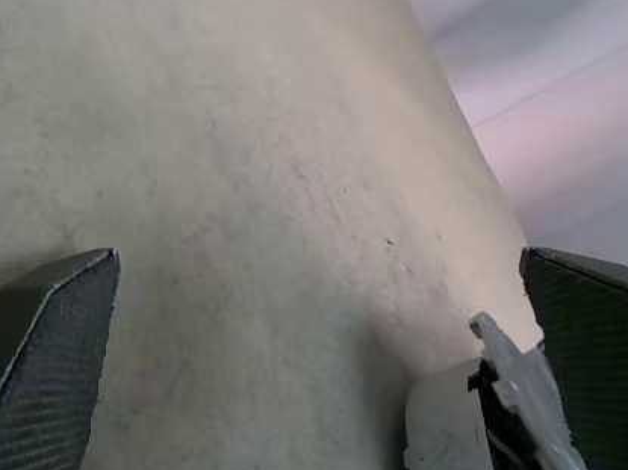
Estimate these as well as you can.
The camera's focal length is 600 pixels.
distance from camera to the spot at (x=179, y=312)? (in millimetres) Roughly 124 millimetres
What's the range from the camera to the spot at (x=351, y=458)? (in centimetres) Roughly 15.7 centimetres
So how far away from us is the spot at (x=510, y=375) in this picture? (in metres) Roughly 0.159 metres
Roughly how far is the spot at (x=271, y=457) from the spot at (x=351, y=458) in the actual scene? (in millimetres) Roughly 36 millimetres
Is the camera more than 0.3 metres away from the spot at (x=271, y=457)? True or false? False
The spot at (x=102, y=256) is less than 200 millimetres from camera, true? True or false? True
